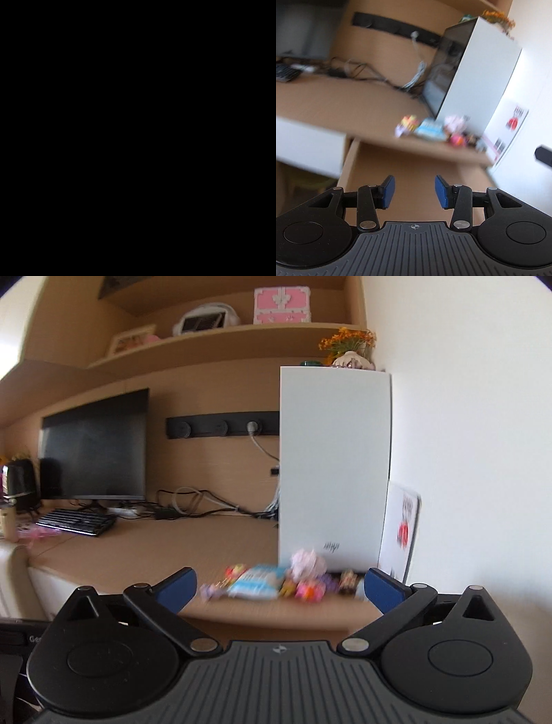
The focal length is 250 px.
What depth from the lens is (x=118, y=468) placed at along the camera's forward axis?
0.823 metres

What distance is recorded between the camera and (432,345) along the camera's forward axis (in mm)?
236

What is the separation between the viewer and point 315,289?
74.1cm

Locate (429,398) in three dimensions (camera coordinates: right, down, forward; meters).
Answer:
(0.195, -0.139, 0.276)

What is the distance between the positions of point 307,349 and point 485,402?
0.707m

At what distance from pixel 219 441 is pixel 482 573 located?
2.917 ft

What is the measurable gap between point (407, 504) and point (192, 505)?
816 mm

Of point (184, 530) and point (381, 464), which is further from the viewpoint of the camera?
point (184, 530)

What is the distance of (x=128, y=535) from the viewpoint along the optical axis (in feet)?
2.357

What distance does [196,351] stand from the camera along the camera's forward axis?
0.700m

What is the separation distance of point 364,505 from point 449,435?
26.0cm

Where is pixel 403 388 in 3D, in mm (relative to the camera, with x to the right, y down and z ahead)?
(204, -194, 360)

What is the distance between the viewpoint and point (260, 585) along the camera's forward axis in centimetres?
43.2

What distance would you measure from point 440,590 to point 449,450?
0.162m

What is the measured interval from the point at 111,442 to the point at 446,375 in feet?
3.367

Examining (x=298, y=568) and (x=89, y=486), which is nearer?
(x=298, y=568)

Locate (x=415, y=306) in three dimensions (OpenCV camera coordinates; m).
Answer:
(0.196, -0.291, 0.251)

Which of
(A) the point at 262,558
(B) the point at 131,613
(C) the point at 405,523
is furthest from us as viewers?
(A) the point at 262,558

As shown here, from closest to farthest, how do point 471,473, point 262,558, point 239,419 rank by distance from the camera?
point 471,473 → point 262,558 → point 239,419

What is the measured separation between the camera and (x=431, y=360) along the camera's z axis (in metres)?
0.247

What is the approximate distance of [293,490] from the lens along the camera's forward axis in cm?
49.0

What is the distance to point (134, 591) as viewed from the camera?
0.078 metres
